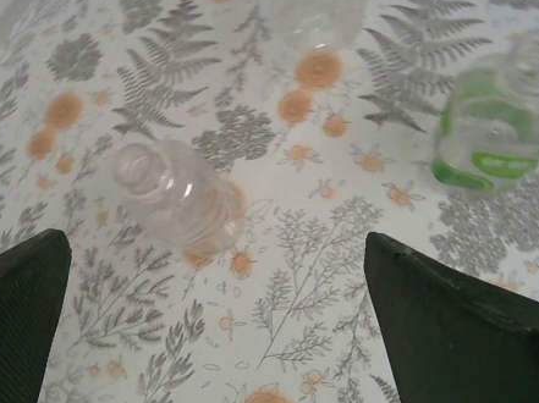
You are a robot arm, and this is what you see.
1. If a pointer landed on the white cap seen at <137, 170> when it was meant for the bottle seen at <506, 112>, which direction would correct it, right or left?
Right.
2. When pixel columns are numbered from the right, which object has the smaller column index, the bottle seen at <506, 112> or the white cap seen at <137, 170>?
The bottle.
